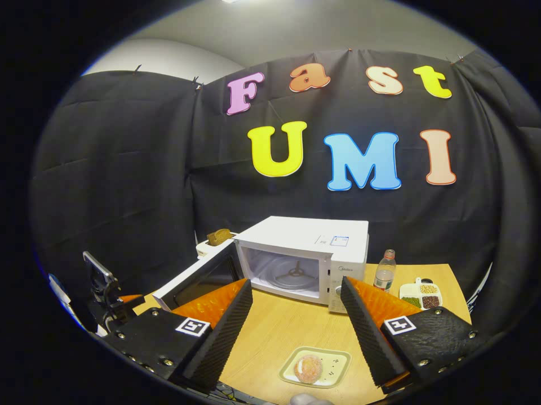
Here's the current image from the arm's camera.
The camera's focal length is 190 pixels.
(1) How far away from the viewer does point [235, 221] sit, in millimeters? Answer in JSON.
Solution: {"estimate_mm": 1050}
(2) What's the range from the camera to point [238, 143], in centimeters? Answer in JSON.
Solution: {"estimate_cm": 97.3}
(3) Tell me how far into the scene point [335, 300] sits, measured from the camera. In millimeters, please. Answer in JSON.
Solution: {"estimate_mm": 392}
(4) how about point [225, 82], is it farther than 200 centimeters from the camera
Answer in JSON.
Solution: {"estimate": false}
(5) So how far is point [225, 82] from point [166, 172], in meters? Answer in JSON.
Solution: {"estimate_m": 0.801}
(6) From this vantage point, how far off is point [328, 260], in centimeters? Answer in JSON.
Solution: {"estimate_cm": 40.7}
